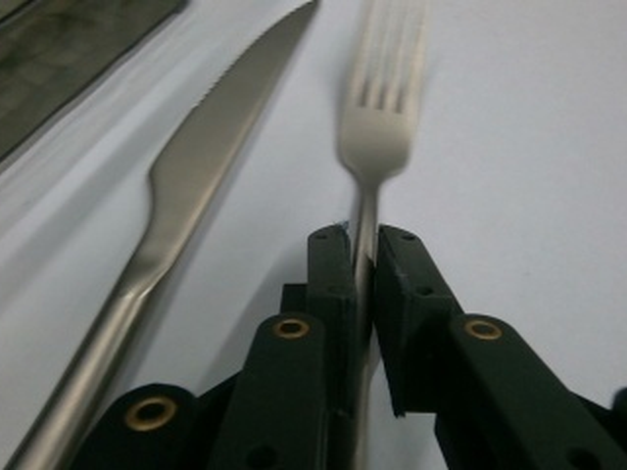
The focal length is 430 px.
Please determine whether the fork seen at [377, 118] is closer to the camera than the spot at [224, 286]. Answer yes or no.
no
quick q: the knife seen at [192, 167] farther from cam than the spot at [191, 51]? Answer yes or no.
no
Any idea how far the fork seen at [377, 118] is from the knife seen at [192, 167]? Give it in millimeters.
about 62 mm
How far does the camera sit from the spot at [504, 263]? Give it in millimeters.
about 120 mm
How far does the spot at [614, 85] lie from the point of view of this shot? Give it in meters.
about 0.155 m
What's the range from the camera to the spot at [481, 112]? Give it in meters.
about 0.145 m
